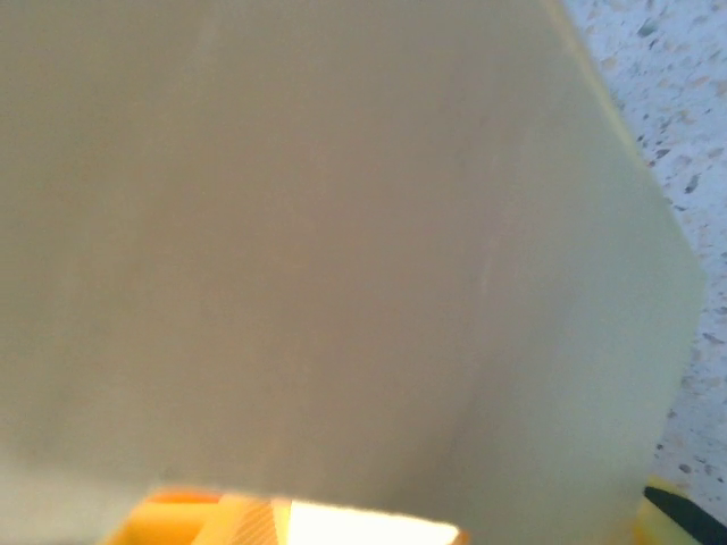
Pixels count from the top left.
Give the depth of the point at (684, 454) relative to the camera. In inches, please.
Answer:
The depth is 4.4 in.
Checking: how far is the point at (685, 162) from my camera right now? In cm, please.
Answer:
Approximately 11.2 cm.
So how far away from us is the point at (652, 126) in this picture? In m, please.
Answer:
Depth: 0.116 m.
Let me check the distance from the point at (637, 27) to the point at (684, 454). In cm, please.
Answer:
My estimate is 11.2 cm.
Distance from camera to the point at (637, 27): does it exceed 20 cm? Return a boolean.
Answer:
false
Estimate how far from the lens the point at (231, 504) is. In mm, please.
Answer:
59 mm from the camera.
